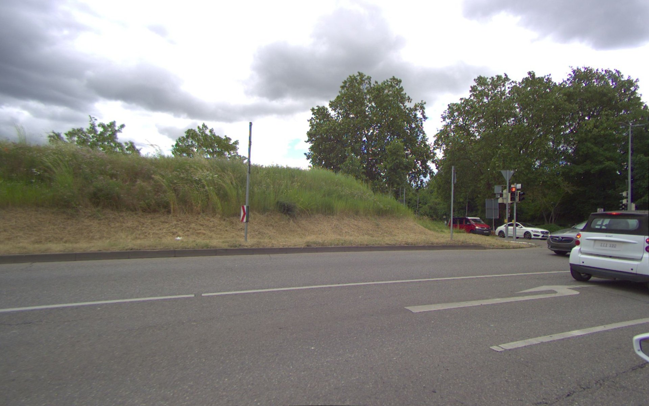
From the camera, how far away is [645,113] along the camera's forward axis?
3383 cm

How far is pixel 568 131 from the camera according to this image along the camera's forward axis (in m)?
41.9

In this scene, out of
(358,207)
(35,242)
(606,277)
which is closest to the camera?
(606,277)

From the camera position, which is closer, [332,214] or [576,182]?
[332,214]

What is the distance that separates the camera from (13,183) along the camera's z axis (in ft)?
31.7

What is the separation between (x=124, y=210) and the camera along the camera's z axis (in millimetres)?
10732

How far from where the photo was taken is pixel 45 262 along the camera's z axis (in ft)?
22.3

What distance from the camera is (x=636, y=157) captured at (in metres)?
31.8

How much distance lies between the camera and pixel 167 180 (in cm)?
1204

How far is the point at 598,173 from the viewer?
145 ft

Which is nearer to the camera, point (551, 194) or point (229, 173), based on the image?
point (229, 173)

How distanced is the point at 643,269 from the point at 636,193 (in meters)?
39.4

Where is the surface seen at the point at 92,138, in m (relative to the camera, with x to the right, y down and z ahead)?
(-19.34, -5.27, 27.45)

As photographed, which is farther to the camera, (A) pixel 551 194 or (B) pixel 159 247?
(A) pixel 551 194

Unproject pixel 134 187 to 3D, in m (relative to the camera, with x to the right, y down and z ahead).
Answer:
(-6.45, -0.56, 11.15)

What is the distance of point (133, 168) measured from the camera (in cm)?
1228

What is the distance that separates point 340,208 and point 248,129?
680cm

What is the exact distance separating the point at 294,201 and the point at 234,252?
555cm

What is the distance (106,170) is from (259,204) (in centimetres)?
547

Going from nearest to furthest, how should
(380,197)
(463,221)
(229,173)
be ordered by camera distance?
(229,173) < (380,197) < (463,221)

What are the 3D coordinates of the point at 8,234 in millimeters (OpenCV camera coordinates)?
(-8081, 721, 8448)

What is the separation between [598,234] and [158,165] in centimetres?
1377

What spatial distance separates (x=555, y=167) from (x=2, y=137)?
150 feet
